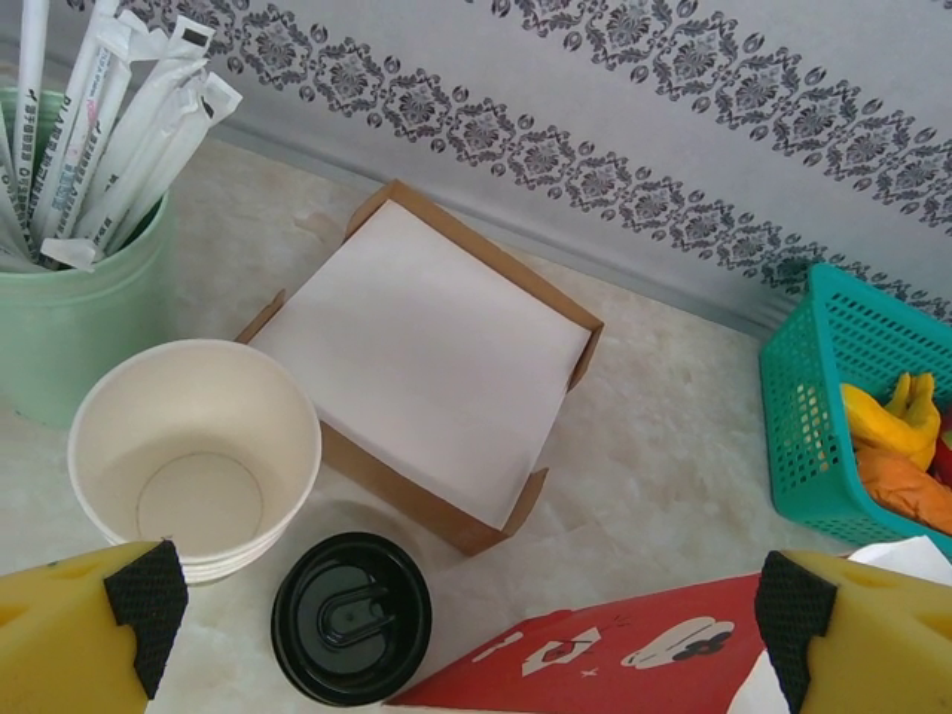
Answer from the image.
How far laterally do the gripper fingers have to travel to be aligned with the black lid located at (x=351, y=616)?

Estimate: 68 mm to the left.

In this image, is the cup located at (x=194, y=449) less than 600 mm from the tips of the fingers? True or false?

True

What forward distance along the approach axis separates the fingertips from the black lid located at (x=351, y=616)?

I'd say 169 mm.

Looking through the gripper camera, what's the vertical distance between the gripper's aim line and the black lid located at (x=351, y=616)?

I'd say 209 mm down.

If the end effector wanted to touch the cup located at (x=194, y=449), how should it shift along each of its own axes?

Shift 146 mm to the left, 105 mm down and 186 mm forward.

